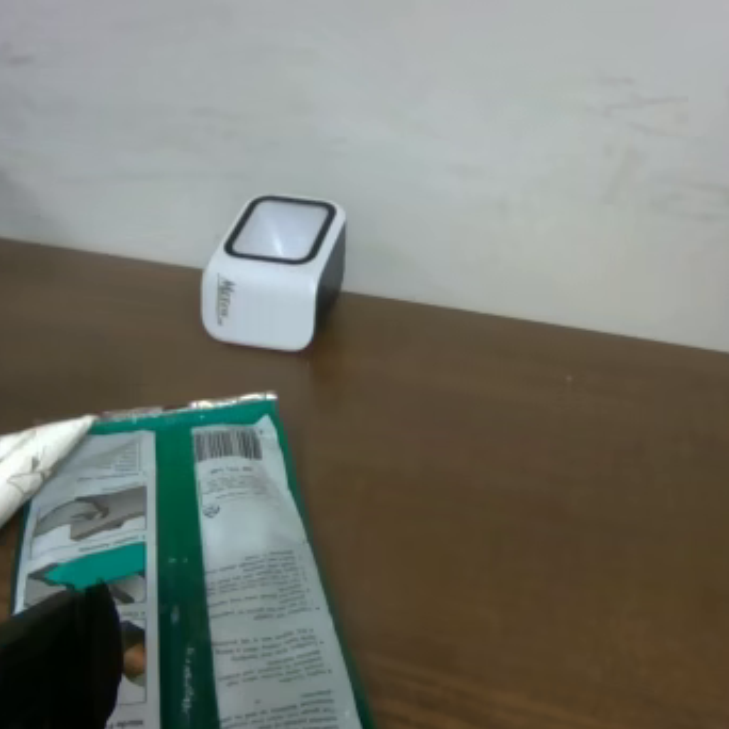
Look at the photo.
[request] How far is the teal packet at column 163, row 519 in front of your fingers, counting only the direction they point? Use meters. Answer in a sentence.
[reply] Ignoring sideways offset, the teal packet at column 163, row 519 is ahead of the fingertips along the gripper's axis by 0.208 meters.
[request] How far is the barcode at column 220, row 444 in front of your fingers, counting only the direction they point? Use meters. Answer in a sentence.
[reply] Ignoring sideways offset, the barcode at column 220, row 444 is ahead of the fingertips along the gripper's axis by 0.275 meters.
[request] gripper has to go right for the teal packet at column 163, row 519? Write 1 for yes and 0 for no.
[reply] 0
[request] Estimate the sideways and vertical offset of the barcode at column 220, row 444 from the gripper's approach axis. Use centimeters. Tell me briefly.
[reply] The gripper should go 13.1 centimeters left and 12.7 centimeters down.
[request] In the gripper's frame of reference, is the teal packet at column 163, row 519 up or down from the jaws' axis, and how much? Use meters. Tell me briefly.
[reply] The gripper should go 0.131 meters down.
